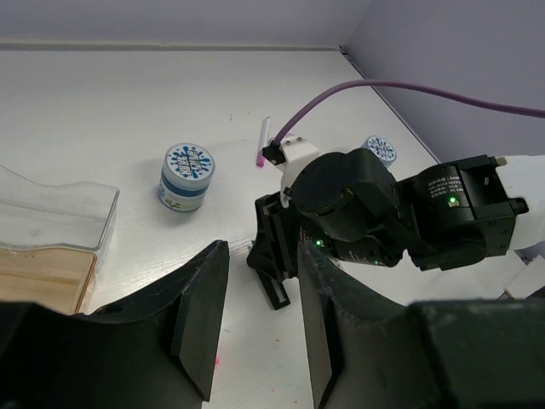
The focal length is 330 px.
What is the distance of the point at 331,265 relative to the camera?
0.11m

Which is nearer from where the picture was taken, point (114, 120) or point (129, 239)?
point (129, 239)

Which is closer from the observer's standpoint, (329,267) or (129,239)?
(329,267)

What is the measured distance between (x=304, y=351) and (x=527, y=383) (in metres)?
0.42

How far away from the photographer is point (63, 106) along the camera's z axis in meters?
0.48

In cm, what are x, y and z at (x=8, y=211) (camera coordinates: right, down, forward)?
(-29.9, 0.3, 37.0)

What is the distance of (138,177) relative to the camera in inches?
18.03

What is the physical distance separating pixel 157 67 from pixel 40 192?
0.34m

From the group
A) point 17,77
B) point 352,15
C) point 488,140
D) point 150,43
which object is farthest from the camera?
point 352,15

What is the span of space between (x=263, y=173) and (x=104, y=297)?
0.30 meters

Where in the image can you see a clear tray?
[59,205]

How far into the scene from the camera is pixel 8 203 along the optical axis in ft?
1.22

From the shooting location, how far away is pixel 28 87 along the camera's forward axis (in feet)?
1.55

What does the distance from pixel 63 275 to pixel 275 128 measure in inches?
16.54

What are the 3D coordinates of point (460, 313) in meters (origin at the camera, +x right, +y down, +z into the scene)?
(0.019, 0.011, 0.033)

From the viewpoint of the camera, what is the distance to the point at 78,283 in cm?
35.5

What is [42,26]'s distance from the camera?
1.745 feet

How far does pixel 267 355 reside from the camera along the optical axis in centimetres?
39.3
